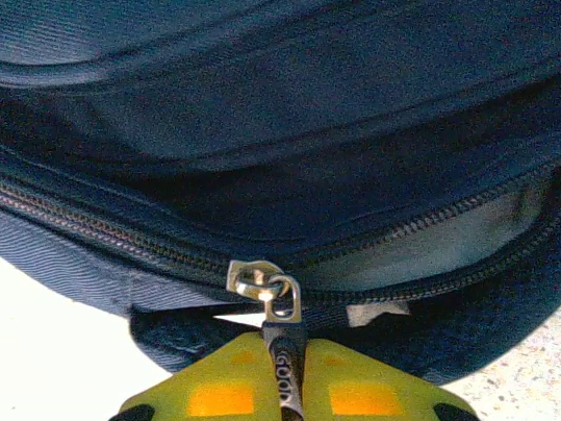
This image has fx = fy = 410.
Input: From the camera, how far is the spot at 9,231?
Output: 4.3in
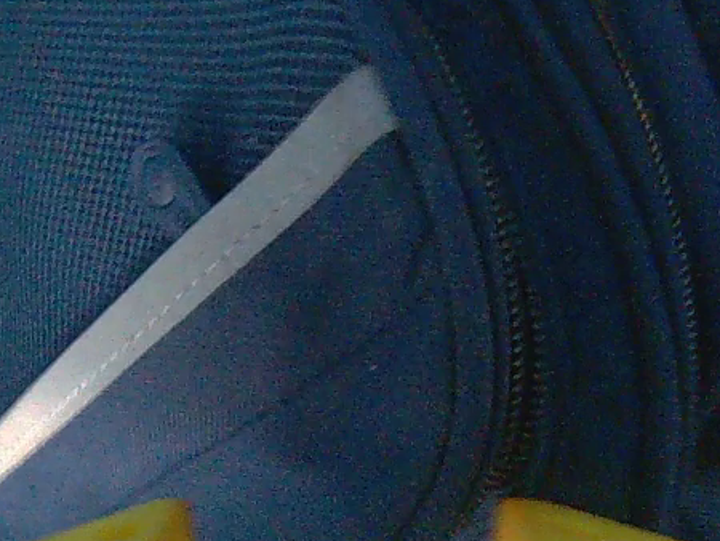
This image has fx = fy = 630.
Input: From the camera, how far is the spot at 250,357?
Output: 4.2in
